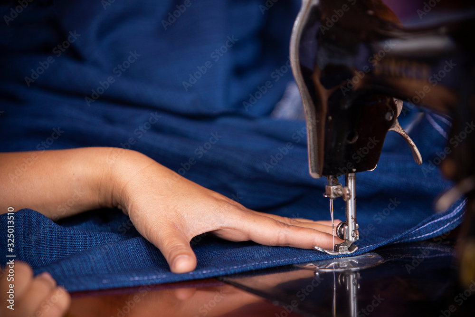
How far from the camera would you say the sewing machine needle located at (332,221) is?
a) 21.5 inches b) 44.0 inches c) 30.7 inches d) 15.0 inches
d
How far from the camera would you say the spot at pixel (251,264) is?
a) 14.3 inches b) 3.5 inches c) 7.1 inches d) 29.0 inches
a
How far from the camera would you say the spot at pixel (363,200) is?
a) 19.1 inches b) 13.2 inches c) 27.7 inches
a
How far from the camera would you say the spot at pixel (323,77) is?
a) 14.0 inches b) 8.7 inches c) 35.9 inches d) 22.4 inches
a
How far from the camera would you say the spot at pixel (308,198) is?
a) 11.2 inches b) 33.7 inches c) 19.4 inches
c
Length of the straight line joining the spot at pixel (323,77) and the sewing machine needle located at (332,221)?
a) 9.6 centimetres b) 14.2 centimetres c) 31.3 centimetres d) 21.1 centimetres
a
